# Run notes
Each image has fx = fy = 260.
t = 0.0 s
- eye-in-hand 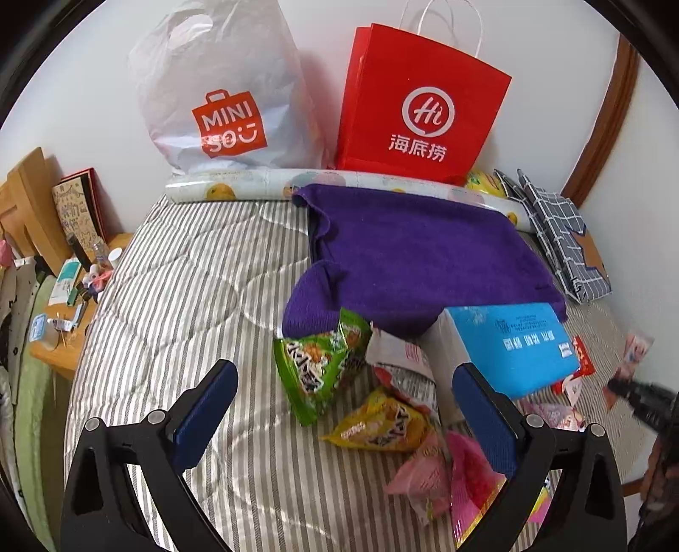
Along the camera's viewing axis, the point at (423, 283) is 11.3 inches out.
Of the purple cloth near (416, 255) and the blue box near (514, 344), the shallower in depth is the blue box.
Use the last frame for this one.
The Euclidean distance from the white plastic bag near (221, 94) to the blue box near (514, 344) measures 16.0 inches.
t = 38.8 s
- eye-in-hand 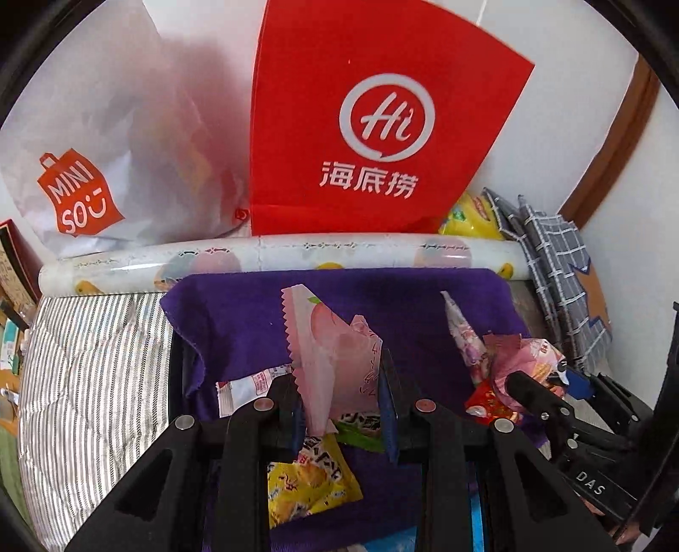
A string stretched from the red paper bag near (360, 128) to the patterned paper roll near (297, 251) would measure 4.7 inches.
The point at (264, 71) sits 5.3 inches from the camera.
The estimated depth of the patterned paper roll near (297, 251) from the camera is 8.7 inches.
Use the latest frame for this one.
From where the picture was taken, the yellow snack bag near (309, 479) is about 4.5 inches away.
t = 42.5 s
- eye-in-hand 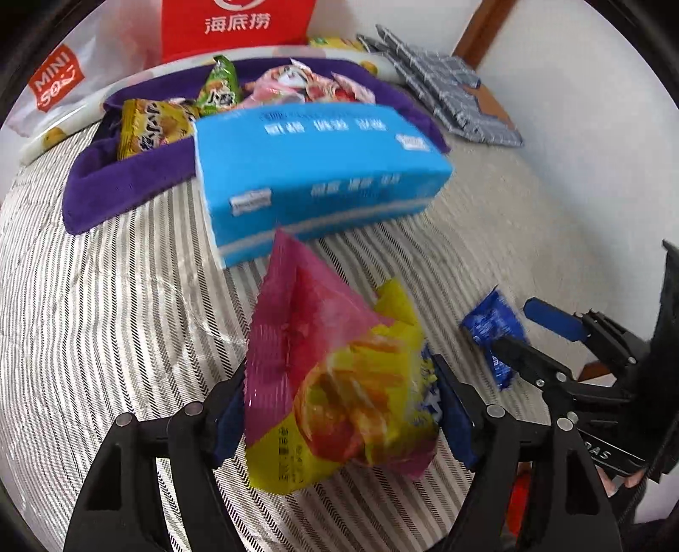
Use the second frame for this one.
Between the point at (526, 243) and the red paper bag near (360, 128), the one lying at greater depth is the point at (526, 243).
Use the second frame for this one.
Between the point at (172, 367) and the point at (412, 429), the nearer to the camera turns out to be the point at (412, 429).
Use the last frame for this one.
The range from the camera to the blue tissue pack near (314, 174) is 4.5 inches.
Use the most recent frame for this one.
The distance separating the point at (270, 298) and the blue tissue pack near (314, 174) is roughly 2.4 inches.
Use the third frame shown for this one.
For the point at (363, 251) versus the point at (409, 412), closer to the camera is the point at (409, 412).
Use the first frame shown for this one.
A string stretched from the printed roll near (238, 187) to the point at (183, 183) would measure 3.3 inches.
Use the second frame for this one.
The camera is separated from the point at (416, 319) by 9.9 inches.
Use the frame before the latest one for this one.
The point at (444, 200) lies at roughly 10.5 inches from the camera.
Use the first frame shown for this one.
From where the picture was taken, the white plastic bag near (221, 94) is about 8.9 inches away.
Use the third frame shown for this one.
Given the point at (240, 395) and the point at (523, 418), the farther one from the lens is the point at (523, 418).
